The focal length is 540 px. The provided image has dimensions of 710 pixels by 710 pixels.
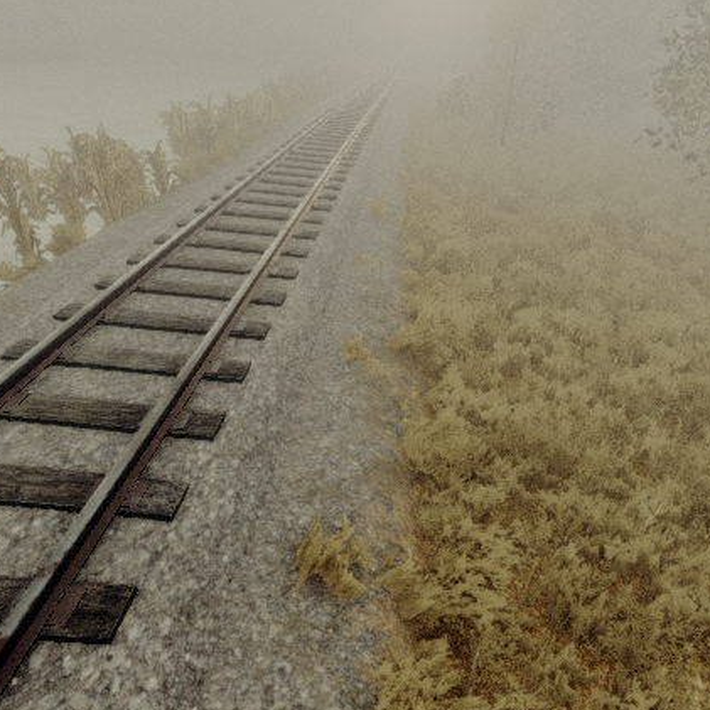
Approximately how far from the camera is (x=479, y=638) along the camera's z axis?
3619mm

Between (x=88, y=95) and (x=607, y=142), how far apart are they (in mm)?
28956

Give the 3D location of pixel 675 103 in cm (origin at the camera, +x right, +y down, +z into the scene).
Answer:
(943, -724, 1642)

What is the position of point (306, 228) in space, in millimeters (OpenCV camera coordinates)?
(-885, -2312, 10639)

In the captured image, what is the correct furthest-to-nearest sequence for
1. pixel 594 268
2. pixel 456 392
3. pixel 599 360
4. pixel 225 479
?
1. pixel 594 268
2. pixel 599 360
3. pixel 456 392
4. pixel 225 479

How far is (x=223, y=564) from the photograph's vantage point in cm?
372

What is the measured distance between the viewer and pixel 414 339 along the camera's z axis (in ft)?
23.3

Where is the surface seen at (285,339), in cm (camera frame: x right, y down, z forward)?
(-82, -15, 665)

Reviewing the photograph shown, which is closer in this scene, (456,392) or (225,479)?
(225,479)

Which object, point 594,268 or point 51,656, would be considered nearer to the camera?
point 51,656

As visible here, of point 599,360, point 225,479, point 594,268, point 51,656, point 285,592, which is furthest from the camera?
point 594,268

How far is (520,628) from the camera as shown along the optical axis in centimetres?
394

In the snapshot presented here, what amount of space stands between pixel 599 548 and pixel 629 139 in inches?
1235

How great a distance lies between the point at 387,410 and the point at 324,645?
9.45ft

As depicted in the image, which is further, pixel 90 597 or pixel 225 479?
pixel 225 479

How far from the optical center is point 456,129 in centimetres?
2665

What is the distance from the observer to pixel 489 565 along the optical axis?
373 cm

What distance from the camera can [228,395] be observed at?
547 cm

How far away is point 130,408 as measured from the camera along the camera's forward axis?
16.7ft

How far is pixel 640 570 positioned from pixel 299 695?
3.23 metres

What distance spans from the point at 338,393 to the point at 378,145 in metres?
16.5

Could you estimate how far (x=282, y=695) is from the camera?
296cm
